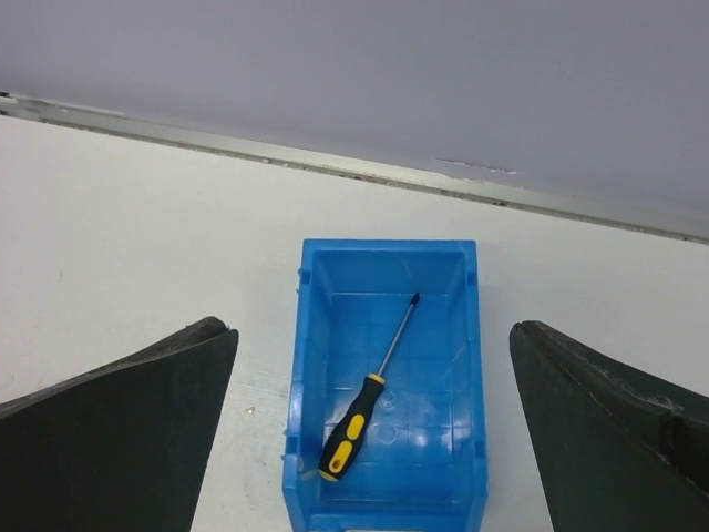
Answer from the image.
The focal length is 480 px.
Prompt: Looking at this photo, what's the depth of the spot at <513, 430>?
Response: It's 45.9 centimeters away.

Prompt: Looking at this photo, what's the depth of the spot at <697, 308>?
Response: It's 48.7 centimeters away.

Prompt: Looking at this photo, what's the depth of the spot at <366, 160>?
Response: It's 58.7 centimeters away.

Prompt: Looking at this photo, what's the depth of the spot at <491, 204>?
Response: It's 55.2 centimeters away.

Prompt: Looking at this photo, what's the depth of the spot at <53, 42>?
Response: It's 54.0 centimeters away.

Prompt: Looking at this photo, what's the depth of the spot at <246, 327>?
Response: It's 51.6 centimeters away.

